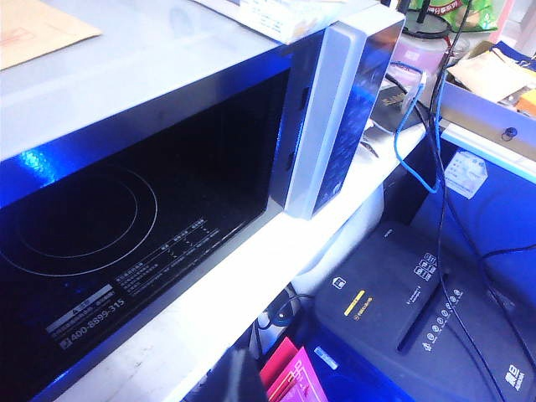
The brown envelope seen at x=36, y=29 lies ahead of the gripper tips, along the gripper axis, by 7.4 inches.
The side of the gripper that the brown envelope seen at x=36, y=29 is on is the left.
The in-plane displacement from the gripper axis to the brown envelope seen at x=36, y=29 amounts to 5.5 inches to the left and 2.3 inches up.
